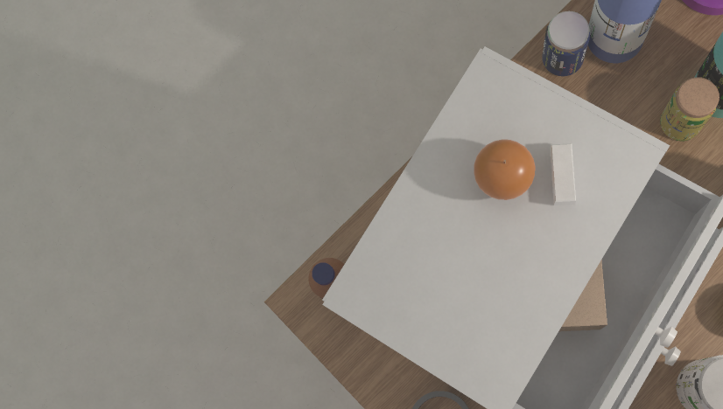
Between pixel (557, 10) and pixel (624, 232), the one more in the foreground is pixel (624, 232).
The camera sees the jar near (690, 108) at a depth of 1.32 m.
In camera coordinates, the block near (563, 174) has a depth of 1.16 m.
In the comparison between pixel (487, 325) and pixel (136, 315), the closer to the camera is pixel (487, 325).
The z-distance from the camera to pixel (548, 391) is 1.25 m.
